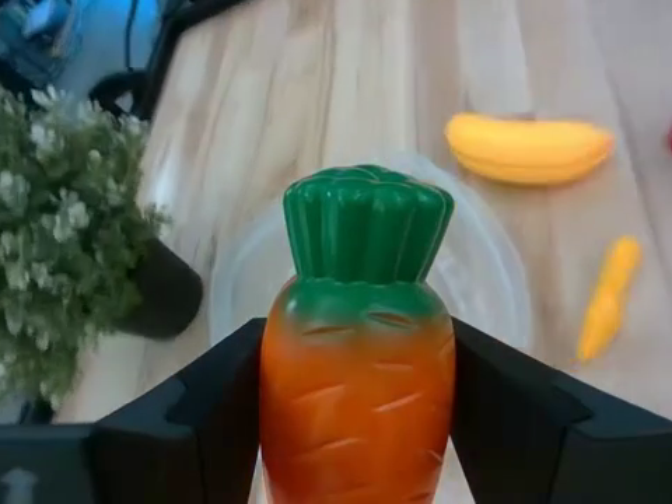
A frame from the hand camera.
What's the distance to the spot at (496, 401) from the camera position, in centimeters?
approximately 7.7 cm
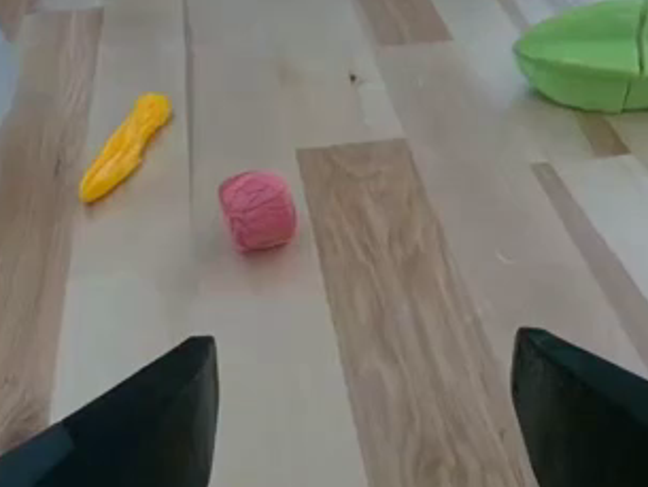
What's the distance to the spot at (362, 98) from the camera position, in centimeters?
approximately 31.7 cm
